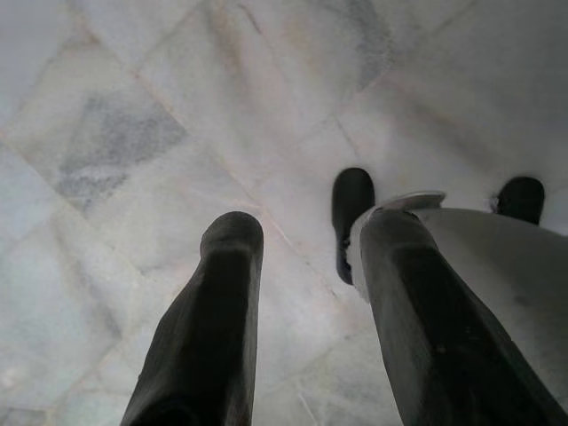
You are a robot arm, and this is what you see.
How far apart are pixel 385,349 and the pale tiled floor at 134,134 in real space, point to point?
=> 61.2 centimeters
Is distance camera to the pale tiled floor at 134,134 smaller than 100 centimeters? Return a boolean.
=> True
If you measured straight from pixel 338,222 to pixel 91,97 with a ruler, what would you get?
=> 45.9 centimeters
